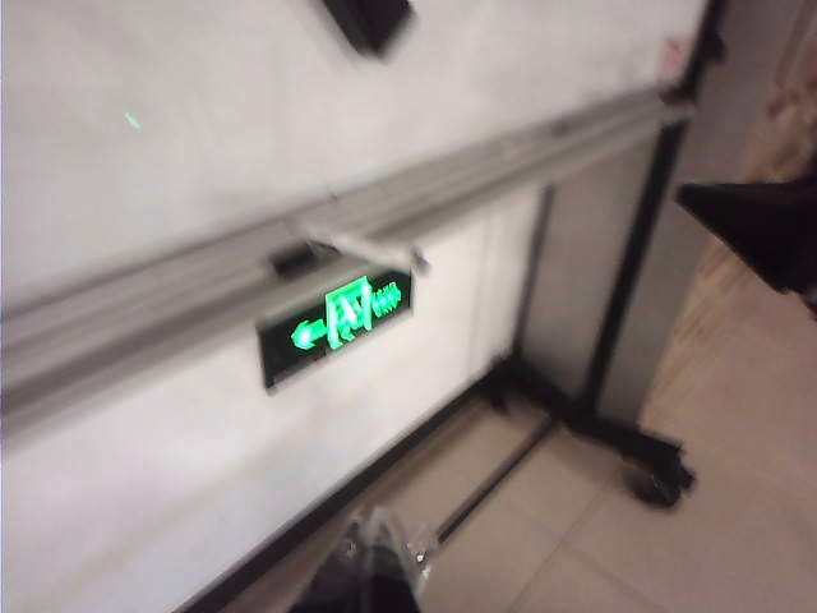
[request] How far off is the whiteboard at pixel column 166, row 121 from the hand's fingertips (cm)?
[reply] About 35.0cm
